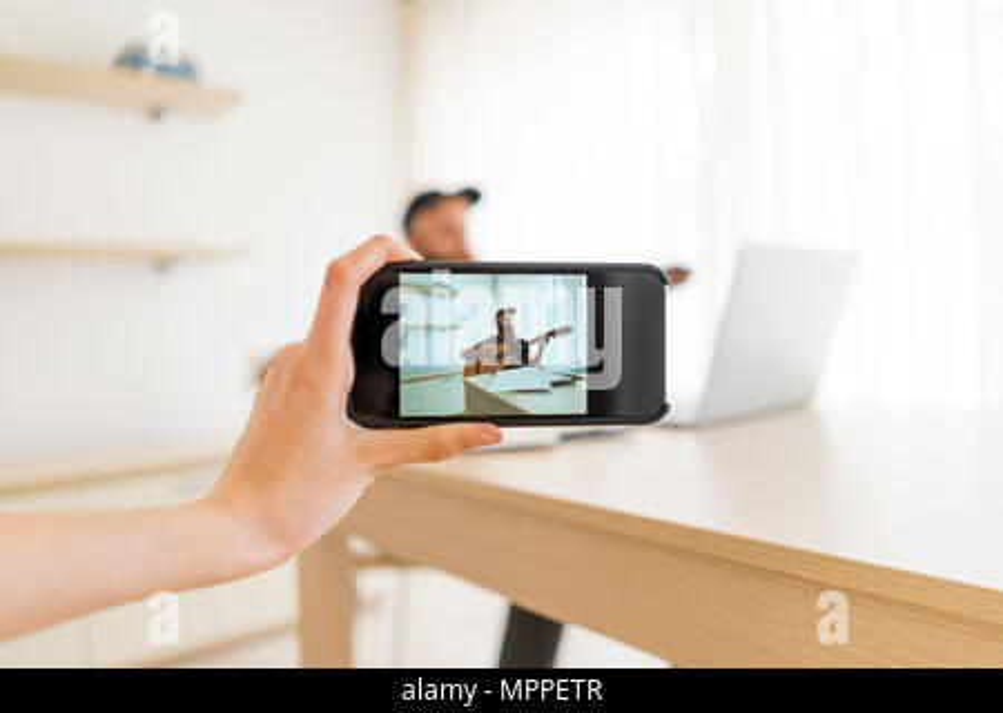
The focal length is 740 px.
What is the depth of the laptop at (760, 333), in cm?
116.4
